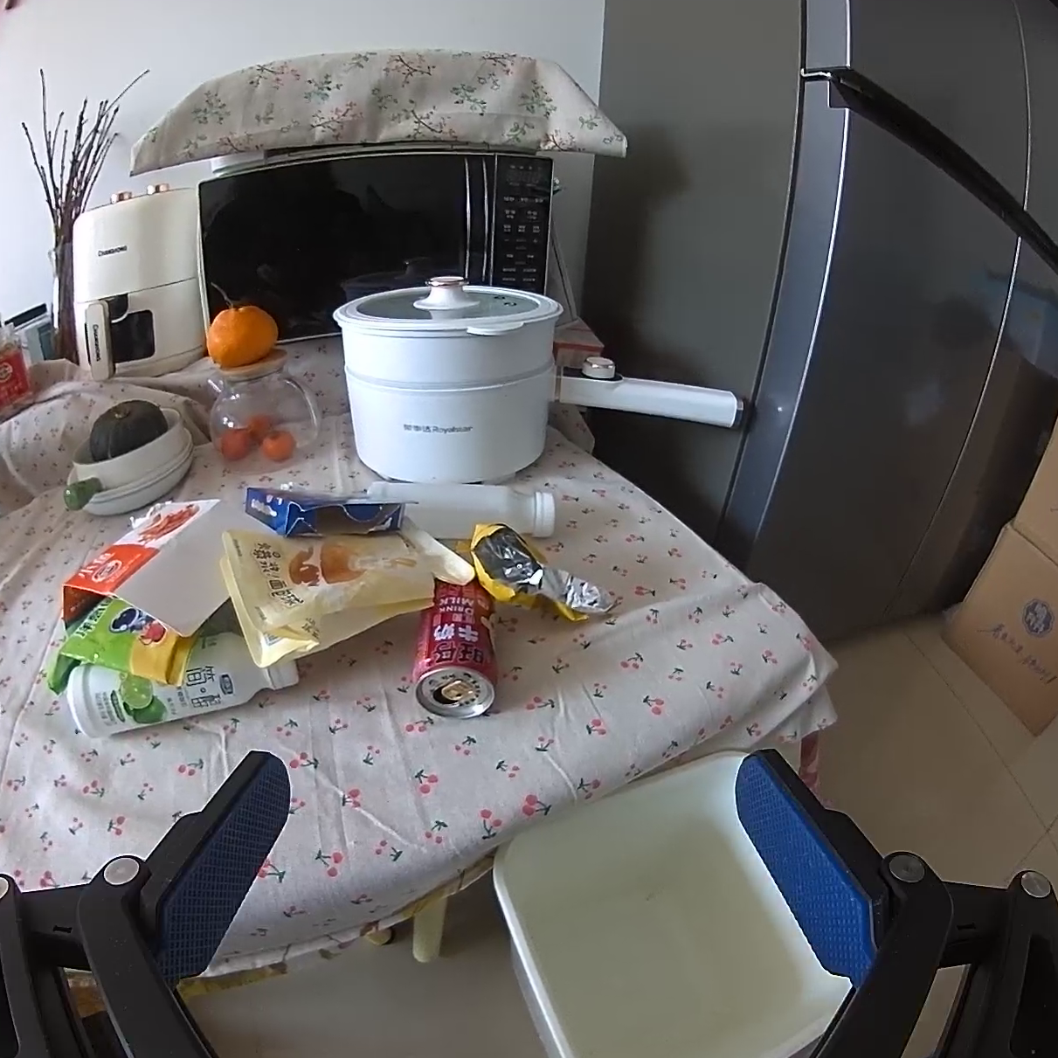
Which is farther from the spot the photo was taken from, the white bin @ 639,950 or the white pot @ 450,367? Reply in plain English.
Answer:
Out of the white bin @ 639,950 and the white pot @ 450,367, the one further from the camera is the white pot.
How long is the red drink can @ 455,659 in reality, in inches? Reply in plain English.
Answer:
The span of the red drink can @ 455,659 along its longest direction is 3.3 inches.
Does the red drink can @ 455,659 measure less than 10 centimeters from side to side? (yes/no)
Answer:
yes
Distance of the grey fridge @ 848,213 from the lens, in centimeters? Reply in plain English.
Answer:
Looking through the camera, the grey fridge @ 848,213 is about 32.9 centimeters away.
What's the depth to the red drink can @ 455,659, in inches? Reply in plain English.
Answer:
The red drink can @ 455,659 lies at roughly 11.9 inches from the camera.
